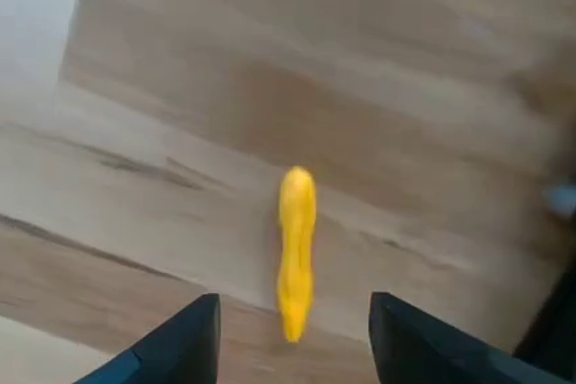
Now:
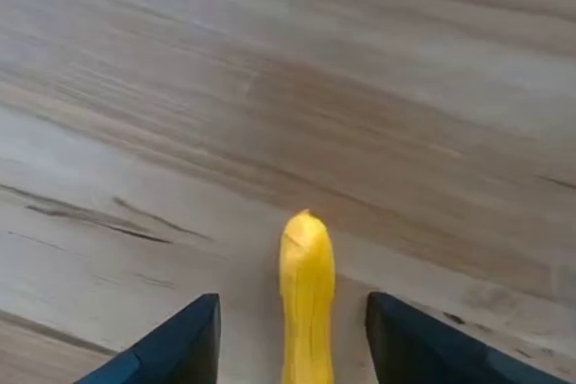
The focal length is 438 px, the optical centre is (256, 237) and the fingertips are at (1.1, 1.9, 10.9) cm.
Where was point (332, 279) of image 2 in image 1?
[314, 215]
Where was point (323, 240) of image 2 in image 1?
[309, 188]
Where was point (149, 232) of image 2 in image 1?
[188, 181]
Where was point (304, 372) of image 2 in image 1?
[295, 275]
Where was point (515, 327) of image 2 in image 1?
[430, 249]
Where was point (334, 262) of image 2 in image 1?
[315, 203]
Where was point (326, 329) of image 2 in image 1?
[309, 247]
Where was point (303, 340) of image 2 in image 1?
[294, 255]
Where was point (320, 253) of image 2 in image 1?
[307, 197]
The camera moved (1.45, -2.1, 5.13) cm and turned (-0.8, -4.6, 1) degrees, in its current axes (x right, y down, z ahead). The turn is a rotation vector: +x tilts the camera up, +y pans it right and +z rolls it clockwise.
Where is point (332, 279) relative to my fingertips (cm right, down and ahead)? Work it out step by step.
Same point in image 1: (314, 215)
Lens distortion: small
Corrected for the turn = (314, 215) rotated by (0.8, 4.6, -1) degrees = (350, 207)
Shift in y = 207 - 279 = -72 px
Pixels from centre = 207 - 237 = -30 px
Depth = (focal length * move down - pixels from centre * move ahead) / shift = (438 * (-2.1) - (-30) * 5.13) / (-72) = (-919.8 - (-153.9)) / (-72) = -765.9 / (-72) = 10.6 cm
Right of the camera = (x - centre x) * depth / focal length = (332 - 256) * 10.6 / 438 = 1.8 cm
Down from the camera = (y - centre y) * depth / focal length = (279 - 237) * 10.6 / 438 = 1.0 cm
From the fingertips = (right, down, depth) - fingertips = (1.8, 1.0, 10.6) - (1.1, 1.9, 10.9) = (0.7, -0.9, -0.3) cm
Between the fingers? yes
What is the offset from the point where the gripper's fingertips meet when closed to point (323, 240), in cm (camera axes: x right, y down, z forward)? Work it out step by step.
Same point in image 1: (309, 188)
Lens distortion: small
Corrected for the turn = (309, 188) rotated by (0.8, 4.6, -1) degrees = (344, 180)
Shift in y = 180 - 240 = -60 px
Pixels from centre = 180 - 237 = -57 px
Depth = (focal length * move down - pixels from centre * move ahead) / shift = (438 * (-2.1) - (-57) * 5.13) / (-60) = (-919.8 - (-292.41)) / (-60) = -627.39 / (-60) = 10.5 cm
Right of the camera = (x - centre x) * depth / focal length = (323 - 256) * 10.5 / 438 = 1.6 cm
Down from the camera = (y - centre y) * depth / focal length = (240 - 237) * 10.5 / 438 = 0.1 cm
From the fingertips = (right, down, depth) - fingertips = (1.6, 0.1, 10.5) - (1.1, 1.9, 10.9) = (0.5, -1.8, -0.4) cm
Between the fingers? no
